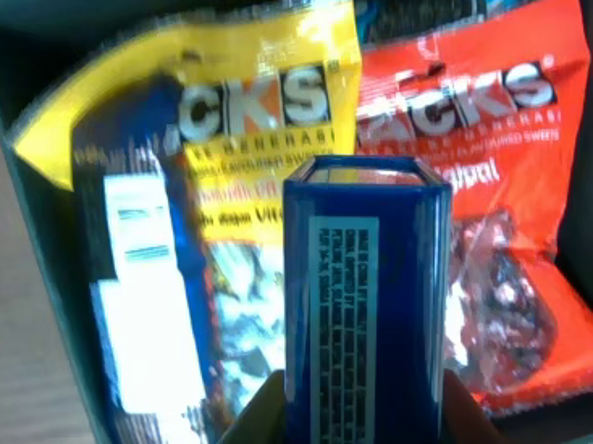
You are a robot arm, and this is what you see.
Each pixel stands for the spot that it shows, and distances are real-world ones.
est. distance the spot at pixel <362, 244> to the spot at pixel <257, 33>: 11.9 cm
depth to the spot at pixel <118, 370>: 16.3 cm
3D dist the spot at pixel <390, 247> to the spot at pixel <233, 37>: 12.2 cm
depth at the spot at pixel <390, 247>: 6.4 cm
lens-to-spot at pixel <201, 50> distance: 16.8 cm
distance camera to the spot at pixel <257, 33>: 16.4 cm
